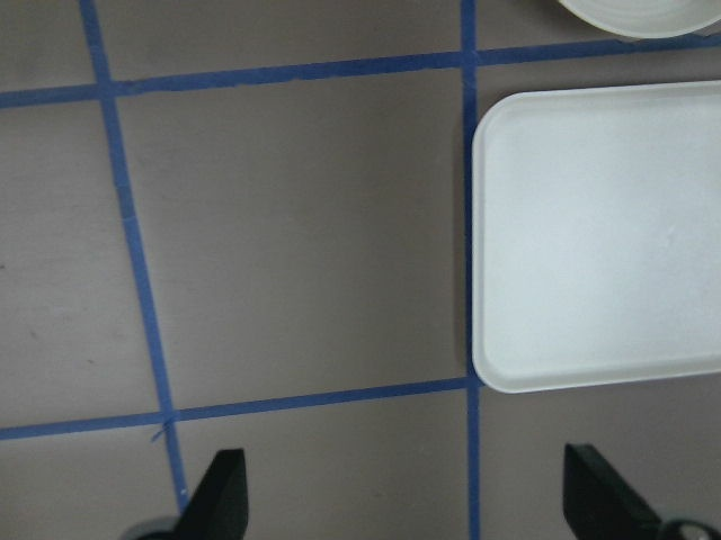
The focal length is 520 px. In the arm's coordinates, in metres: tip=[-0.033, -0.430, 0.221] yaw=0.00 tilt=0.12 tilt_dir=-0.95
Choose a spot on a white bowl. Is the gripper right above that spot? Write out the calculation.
White bowl: at (626, 17)
Going straight down, the gripper lands at: (356, 282)
Offset right in the picture ~ 0.179 m
Offset up in the picture ~ 0.176 m
Picture right, in the arm's axes = (cos(yaw), sin(yaw)) = (cos(0.00), sin(0.00)) = (1.000, 0.000)
Picture up, in the arm's axes = (-sin(yaw), cos(yaw)) = (0.000, 1.000)
Move = offset right * picture right + offset up * picture up = 0.179 * (1.000, 0.000) + 0.176 * (0.000, 1.000) = (0.179, 0.176) m
New position = tip + move = (-0.033, -0.430) + (0.179, 0.176) = (0.146, -0.254) m
Length of the move = sqrt(0.179**2 + 0.176**2) = 0.251 m
Lined up (within 0.02 m)? 0.251 >= 0.02, so no
